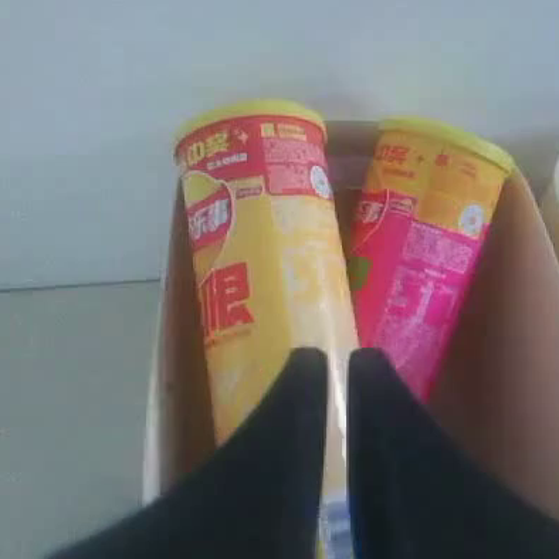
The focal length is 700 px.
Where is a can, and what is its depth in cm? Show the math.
Location: (430, 193)
Endpoints: (354, 231), (472, 276)
Apparent span = √((472 − 354)² + (276 − 231)²) = 126 px
Actual span ≈ 5.8 cm
Depth = focal length × actual span / apparent span = 700 × 5.8 / 126 = 32.2 cm
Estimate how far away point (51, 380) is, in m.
0.42
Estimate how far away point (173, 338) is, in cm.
30.5
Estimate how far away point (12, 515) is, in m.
0.37
